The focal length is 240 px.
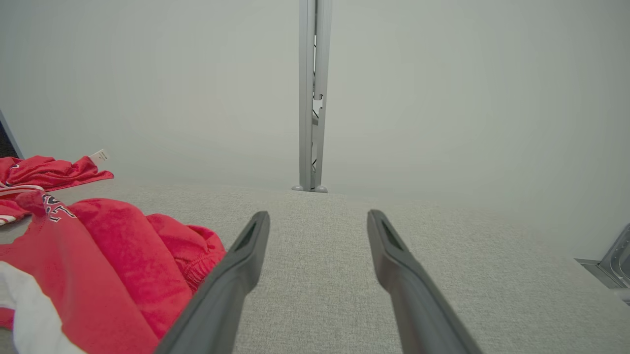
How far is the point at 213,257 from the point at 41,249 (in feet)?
0.492

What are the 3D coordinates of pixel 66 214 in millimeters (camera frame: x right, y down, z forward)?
(-215, 15, 204)

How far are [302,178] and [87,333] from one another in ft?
2.045

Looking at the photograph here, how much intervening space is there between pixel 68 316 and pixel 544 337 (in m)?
0.347

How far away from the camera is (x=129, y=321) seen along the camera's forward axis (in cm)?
13.5

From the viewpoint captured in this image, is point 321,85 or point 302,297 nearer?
point 302,297

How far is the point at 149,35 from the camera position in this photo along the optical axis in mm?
585

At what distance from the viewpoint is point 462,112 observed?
1.946 feet

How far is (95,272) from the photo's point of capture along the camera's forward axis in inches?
6.12

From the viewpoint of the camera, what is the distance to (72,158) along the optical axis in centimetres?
77.2

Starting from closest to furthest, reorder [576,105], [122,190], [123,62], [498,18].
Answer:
[122,190], [498,18], [576,105], [123,62]

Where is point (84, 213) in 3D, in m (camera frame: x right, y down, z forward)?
(-0.217, 0.015, 0.224)

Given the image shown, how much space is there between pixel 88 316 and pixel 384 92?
2.107ft

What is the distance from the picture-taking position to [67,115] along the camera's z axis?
70.5 centimetres

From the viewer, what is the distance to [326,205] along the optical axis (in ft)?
1.284

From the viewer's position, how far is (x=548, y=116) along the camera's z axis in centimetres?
56.7

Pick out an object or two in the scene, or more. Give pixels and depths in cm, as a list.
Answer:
- garment (99, 256): 17.1 cm

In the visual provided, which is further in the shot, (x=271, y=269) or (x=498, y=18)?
(x=498, y=18)
